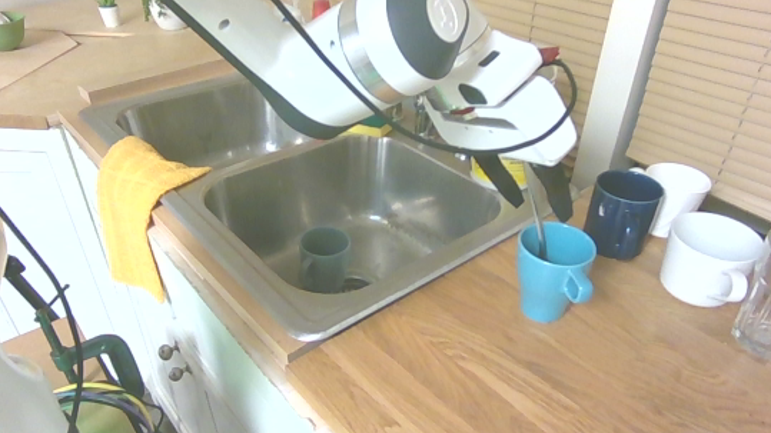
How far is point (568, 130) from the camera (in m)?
0.51
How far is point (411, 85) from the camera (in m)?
0.45
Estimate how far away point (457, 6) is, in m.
0.45
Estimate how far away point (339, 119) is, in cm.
48.8
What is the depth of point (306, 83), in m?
0.47
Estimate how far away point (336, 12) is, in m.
0.45
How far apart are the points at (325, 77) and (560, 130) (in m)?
0.21
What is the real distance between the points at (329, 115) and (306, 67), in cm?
4.3
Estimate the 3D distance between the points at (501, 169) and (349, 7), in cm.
29.6
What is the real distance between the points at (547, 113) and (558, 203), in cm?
12.3
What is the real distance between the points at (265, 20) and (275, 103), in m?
0.07
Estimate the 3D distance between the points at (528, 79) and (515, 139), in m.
0.06
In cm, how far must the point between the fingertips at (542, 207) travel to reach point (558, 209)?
5.5
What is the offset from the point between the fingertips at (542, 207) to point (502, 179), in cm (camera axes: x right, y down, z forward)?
-4.2, -3.5, 1.7
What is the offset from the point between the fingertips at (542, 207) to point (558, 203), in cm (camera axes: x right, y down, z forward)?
-0.3, -0.1, -6.0
